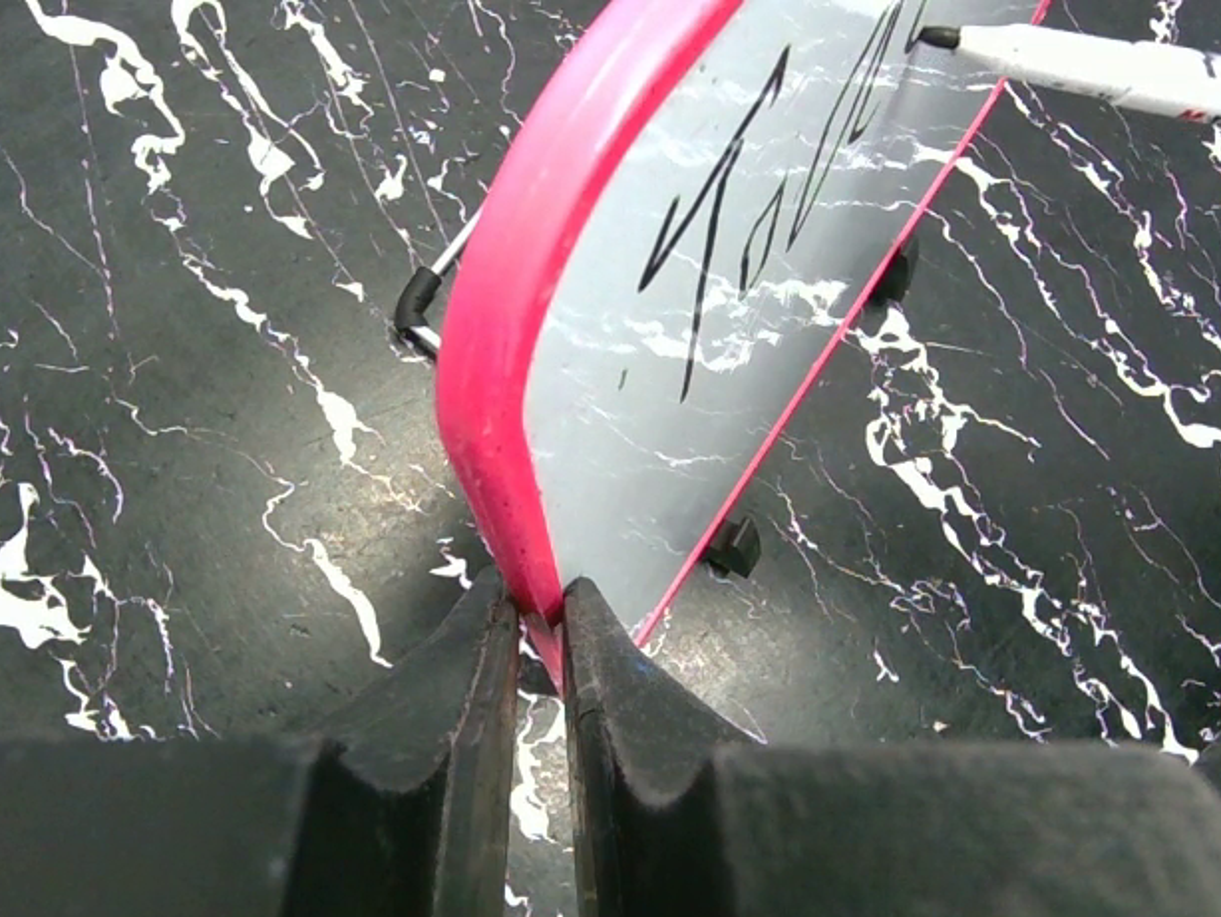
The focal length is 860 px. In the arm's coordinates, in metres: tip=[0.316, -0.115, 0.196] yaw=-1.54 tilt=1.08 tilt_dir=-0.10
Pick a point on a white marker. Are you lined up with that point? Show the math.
White marker: pixel (1148, 78)
Spot straight below the gripper: (428, 621)
Error right in the image ≈ 0.093 m
Error up in the image ≈ 0.083 m
Image right, in the arm's axes = (cos(yaw), sin(yaw)) = (cos(-1.54), sin(-1.54)) = (0.031, -1.000)
Image up, in the arm's axes = (-sin(yaw), cos(yaw)) = (1.000, 0.031)
Move = error right * image right + error up * image up = 0.093 * (0.031, -1.000) + 0.083 * (1.000, 0.031) = (0.086, -0.090) m
Target = tip + move = (0.316, -0.115) + (0.086, -0.090) = (0.402, -0.205) m
Distance to move = sqrt(0.086^2 + (-0.090)^2) = 0.124 m
Lined up (within 0.02 m)? 0.124 >= 0.02, so no
